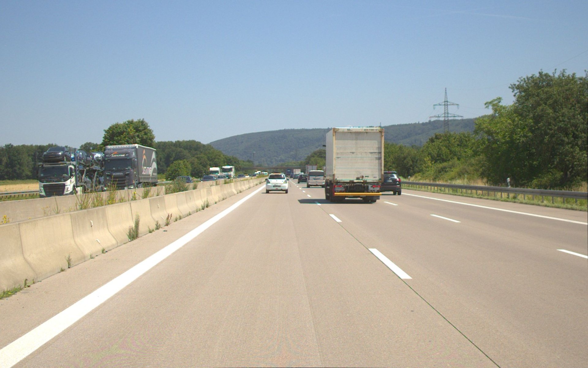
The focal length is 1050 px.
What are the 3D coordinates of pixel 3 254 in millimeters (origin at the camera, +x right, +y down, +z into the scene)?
(-3609, 917, 13132)

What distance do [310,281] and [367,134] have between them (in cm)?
3709

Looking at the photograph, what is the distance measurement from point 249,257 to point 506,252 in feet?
16.9

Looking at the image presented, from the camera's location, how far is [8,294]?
41.0ft

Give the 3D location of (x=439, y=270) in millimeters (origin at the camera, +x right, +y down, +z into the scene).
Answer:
(2311, 1413, 16481)

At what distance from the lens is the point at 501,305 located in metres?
12.4

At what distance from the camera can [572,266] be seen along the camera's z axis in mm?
17564

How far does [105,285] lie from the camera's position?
46.6 ft

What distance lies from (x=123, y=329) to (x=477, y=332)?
3451 mm

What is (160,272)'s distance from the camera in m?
16.1

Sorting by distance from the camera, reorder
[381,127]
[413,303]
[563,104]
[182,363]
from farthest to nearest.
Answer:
[563,104]
[381,127]
[413,303]
[182,363]

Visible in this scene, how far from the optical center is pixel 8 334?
983cm

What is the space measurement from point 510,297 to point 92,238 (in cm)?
850

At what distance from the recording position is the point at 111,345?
9278mm

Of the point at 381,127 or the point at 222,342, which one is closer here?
the point at 222,342

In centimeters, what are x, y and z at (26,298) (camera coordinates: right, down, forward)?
(-321, 142, 1271)

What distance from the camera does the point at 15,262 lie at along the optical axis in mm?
13635

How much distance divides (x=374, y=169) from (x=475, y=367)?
43548mm

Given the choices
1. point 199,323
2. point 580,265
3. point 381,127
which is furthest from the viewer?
point 381,127

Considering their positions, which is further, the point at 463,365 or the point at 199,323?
the point at 199,323

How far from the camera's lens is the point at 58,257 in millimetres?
15817

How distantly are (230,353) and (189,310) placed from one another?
289 cm

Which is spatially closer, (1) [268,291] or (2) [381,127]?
(1) [268,291]
